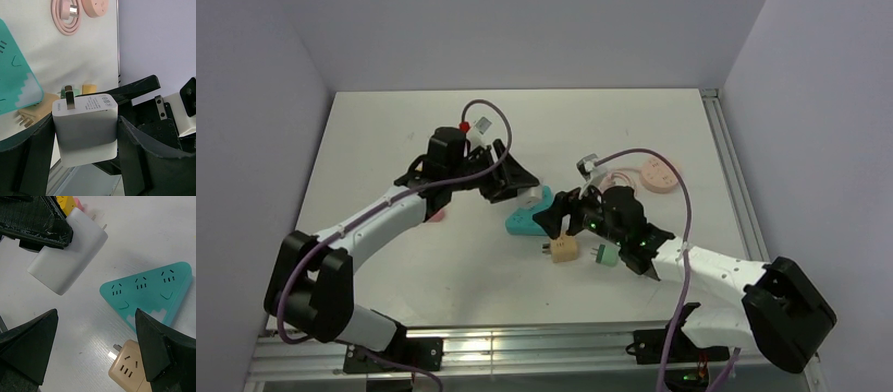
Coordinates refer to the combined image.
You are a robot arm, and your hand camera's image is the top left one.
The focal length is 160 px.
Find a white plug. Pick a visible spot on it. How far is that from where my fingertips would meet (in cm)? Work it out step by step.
Where the fingertips would meet: at (87, 118), depth ≈ 14.9 cm
White plug: at (86, 134), depth ≈ 13.3 cm
Forward = object depth - fingertip depth = 13.3 - 14.9 = -1.6 cm
Right of the fingertips ≈ 0.0 cm
Down from the fingertips ≈ 1.2 cm
Distance = √(forward² + right² + down²) = √((-1.6)² + 0.0² + 1.2²) = 2.0 cm
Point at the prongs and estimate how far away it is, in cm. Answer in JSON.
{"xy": [70, 99], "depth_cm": 12.9}
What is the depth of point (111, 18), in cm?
55.6
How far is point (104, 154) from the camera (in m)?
0.15
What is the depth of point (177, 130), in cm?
21.6
